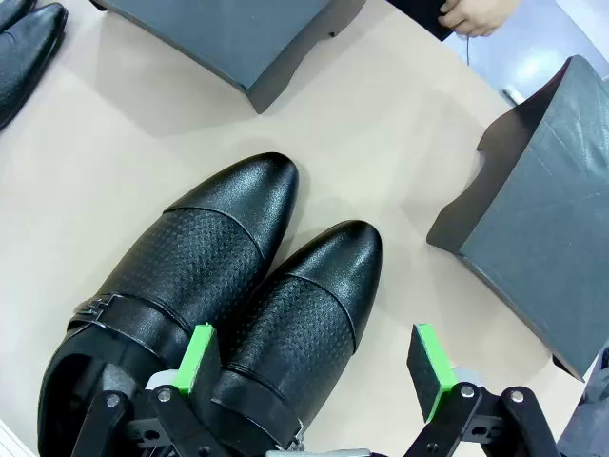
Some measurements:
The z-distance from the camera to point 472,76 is 0.32 metres.
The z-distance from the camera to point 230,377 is 0.17 metres.
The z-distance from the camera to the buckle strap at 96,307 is 0.17 metres.
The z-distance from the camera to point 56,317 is 0.22 metres.
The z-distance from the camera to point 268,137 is 0.27 metres.
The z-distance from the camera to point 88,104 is 0.25 metres.
